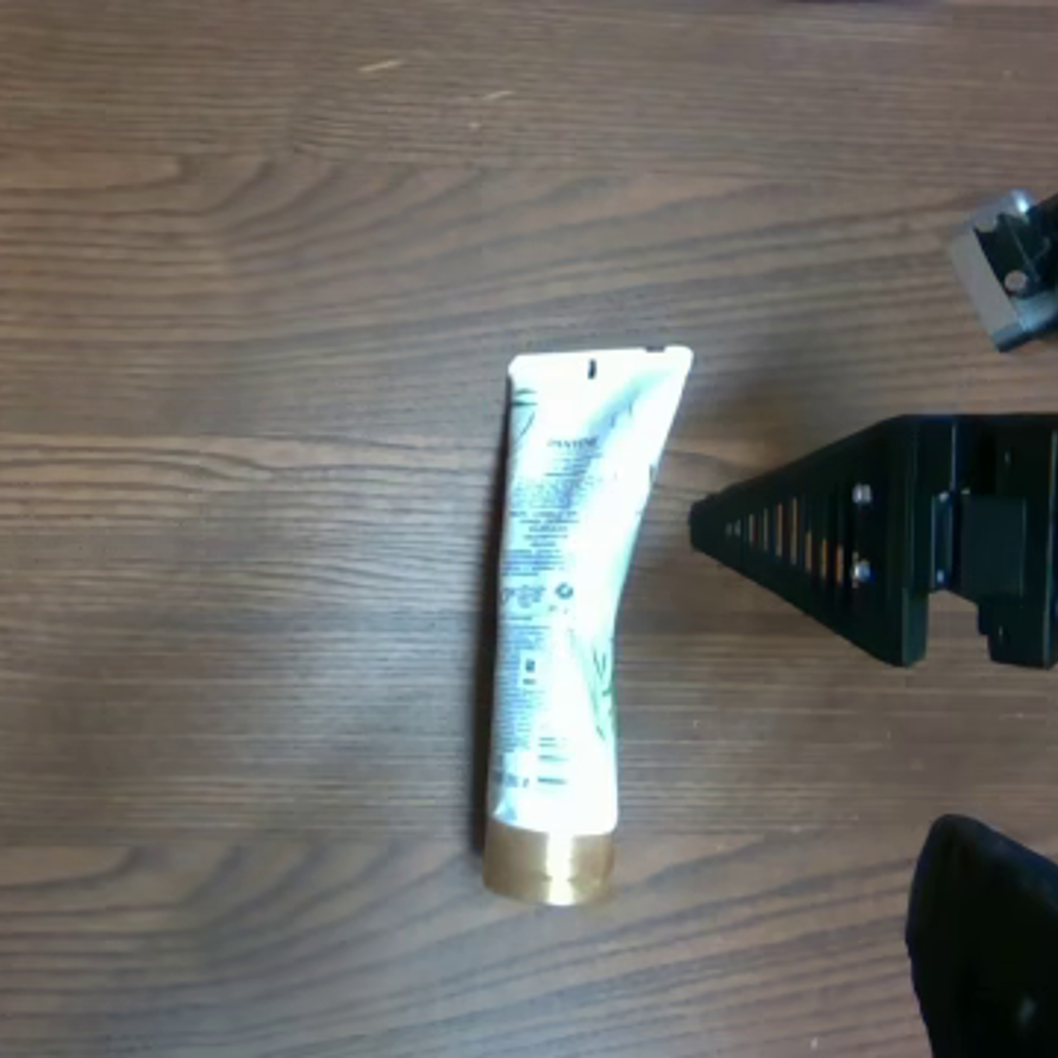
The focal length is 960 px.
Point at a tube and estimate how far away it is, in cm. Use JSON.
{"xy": [595, 398], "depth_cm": 37.3}
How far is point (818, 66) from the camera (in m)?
0.438
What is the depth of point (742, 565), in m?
0.298
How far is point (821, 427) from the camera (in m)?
0.415
